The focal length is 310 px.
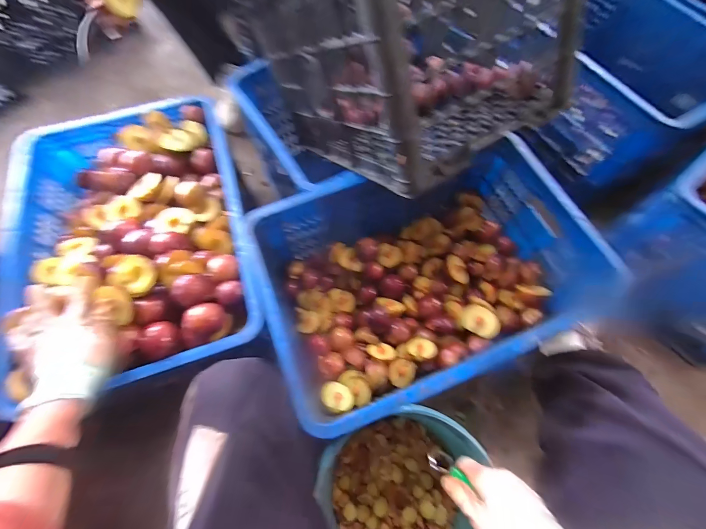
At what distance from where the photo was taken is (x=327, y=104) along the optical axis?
1.754ft

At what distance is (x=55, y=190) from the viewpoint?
2.062 feet

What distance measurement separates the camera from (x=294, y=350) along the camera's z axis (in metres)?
0.577

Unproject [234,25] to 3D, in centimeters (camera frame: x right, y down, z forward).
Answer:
(-35.8, -72.4, 94.3)

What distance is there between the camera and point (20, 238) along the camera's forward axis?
54.3 cm

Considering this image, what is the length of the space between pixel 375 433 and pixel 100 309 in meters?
0.503

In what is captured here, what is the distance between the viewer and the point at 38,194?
1.951 ft

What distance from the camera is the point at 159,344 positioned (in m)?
0.434

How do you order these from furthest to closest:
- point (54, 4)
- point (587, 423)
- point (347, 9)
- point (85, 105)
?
1. point (54, 4)
2. point (85, 105)
3. point (587, 423)
4. point (347, 9)

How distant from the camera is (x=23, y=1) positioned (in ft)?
3.394

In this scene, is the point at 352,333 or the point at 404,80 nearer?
the point at 404,80

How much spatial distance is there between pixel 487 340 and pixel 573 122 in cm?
60.5

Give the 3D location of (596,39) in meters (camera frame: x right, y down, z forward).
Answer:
(0.839, -0.777, 1.072)

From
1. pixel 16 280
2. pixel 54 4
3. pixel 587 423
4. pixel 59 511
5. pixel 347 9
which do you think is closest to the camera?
pixel 59 511

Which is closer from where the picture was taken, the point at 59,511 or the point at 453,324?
the point at 59,511

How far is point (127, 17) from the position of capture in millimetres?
506

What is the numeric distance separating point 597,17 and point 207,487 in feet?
5.249

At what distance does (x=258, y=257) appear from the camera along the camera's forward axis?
0.499 m

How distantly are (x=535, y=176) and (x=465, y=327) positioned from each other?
307 millimetres

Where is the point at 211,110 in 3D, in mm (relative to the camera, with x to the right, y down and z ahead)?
(-288, -314, 634)

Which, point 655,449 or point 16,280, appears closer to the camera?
point 655,449

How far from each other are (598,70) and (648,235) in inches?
14.85

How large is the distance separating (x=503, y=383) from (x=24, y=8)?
1.865m
